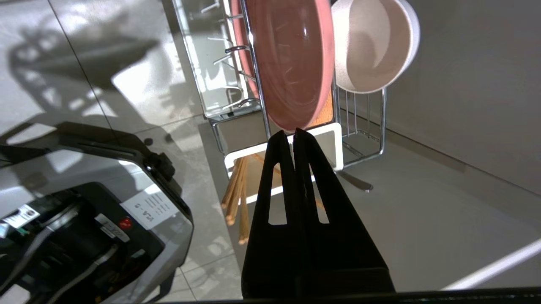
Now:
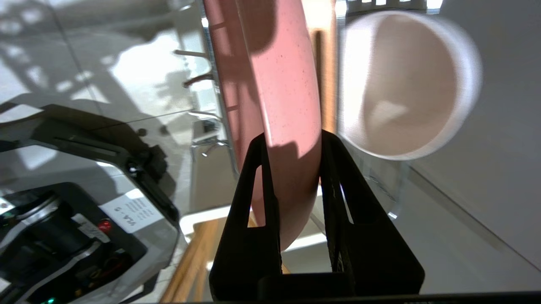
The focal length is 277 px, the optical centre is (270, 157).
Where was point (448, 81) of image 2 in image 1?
[402, 31]
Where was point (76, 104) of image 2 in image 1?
[87, 119]
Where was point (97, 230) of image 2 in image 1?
[118, 230]
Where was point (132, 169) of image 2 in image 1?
[148, 167]
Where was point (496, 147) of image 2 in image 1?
[448, 92]
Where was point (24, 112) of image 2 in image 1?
[39, 131]
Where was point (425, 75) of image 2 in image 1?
[387, 31]
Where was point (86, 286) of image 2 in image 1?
[106, 292]
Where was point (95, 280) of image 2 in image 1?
[114, 285]
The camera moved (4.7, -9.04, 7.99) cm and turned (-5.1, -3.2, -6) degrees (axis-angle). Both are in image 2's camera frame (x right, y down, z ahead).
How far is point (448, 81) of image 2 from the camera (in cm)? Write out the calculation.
In image 1: (402, 31)
Lens distortion: small
Without the rotation = (402, 31) rotated by (5.1, 3.2, 6) degrees = (443, 12)
Shift in y = 12 - 81 = -69 px
Pixels from centre = 12 - 157 = -145 px
Depth = (focal length * move down - pixels from centre * move ahead) / shift = (277 * (-9.04) - (-145) * 7.99) / (-69) = (-2504.08 - (-1158.55)) / (-69) = -1345.53 / (-69) = 19.5 cm
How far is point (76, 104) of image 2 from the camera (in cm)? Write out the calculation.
In image 1: (87, 119)
Lens distortion: small
Without the rotation = (87, 119) rotated by (5.1, 3.2, 6) degrees = (111, 77)
Shift in x = 111 - 76 = 35 px
Pixels from centre = 111 - 270 = -159 px
Depth = (focal length * move right - pixels from centre * move ahead) / shift = (277 * 4.7 - (-159) * 7.99) / 35 = (1301.9 - (-1270.41)) / 35 = 2572.31 / 35 = 73.5 cm
